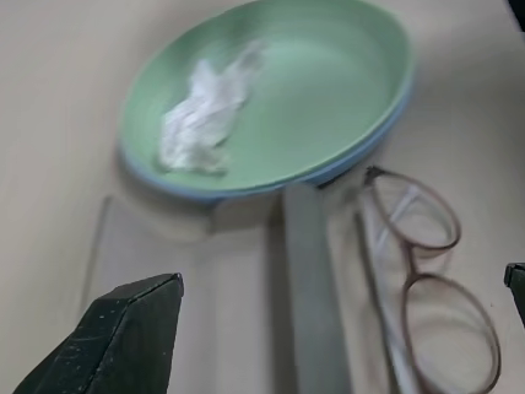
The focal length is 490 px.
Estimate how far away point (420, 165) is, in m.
0.257
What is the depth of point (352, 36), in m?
0.326
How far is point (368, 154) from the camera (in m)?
0.271
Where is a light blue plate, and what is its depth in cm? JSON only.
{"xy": [211, 188], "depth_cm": 26.1}
